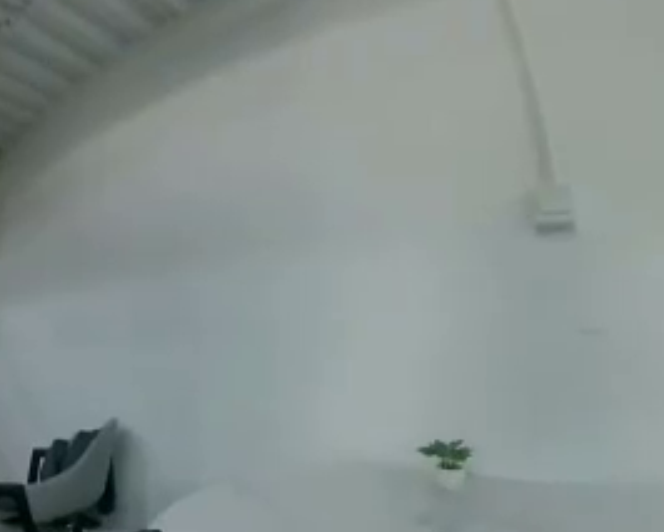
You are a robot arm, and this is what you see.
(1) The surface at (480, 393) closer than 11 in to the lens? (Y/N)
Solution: N
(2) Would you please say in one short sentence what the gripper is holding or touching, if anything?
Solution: No gripper is visible in the photo, and nothing is seen being held or touched.
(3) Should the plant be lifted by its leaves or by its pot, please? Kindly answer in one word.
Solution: Pot
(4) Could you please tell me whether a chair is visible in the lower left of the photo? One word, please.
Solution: Yes
